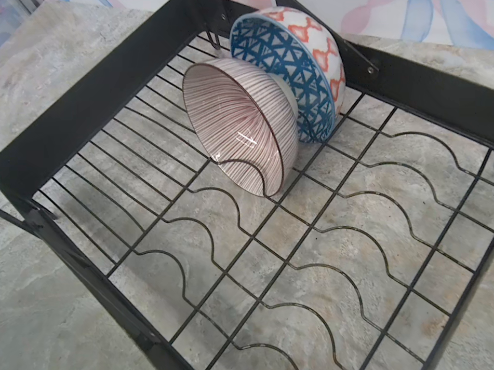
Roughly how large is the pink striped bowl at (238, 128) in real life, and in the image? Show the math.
Physical size ≈ 11.0 cm
Opposite edges: (222, 58), (275, 195)
Size in pixels = sqrt((275 - 222)^2 + (195 - 58)^2) = 147 px
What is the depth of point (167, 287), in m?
0.313
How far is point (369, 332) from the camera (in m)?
0.264
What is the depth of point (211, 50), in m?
0.440
